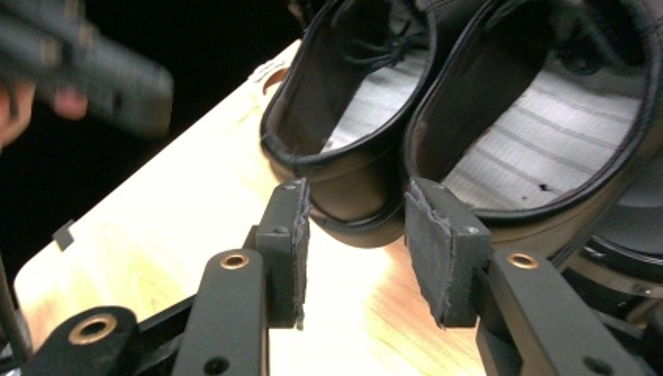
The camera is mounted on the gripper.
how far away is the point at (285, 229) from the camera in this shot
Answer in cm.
7.7 cm from the camera.

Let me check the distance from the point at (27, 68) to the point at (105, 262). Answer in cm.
Just about 32.6 cm.

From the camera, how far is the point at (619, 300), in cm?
Depth: 22.8 cm.

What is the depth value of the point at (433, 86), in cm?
It's roughly 15.2 cm from the lens.

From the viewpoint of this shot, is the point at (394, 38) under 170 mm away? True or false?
False

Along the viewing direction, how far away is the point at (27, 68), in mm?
The depth is 155 mm.

